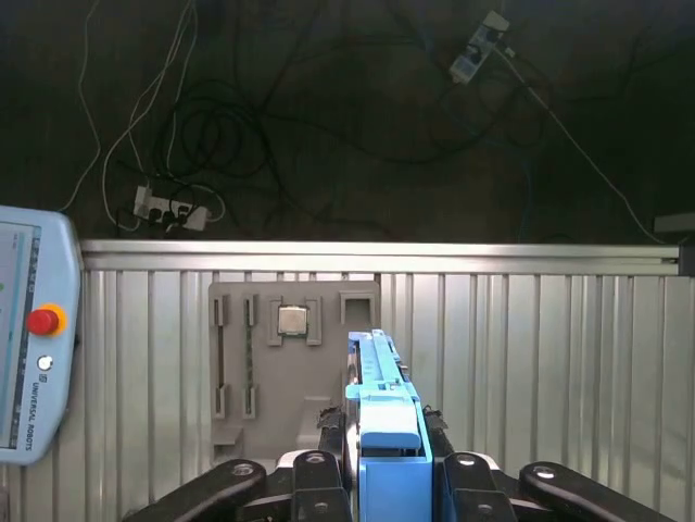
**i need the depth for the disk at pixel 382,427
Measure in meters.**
0.125 m.

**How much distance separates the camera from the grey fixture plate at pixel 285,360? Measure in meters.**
0.520 m.

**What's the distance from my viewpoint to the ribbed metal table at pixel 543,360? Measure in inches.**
21.0 in.

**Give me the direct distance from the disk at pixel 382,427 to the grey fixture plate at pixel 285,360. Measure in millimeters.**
410 mm.

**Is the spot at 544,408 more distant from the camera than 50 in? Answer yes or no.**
No.

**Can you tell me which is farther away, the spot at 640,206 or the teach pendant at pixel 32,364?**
The spot at 640,206.

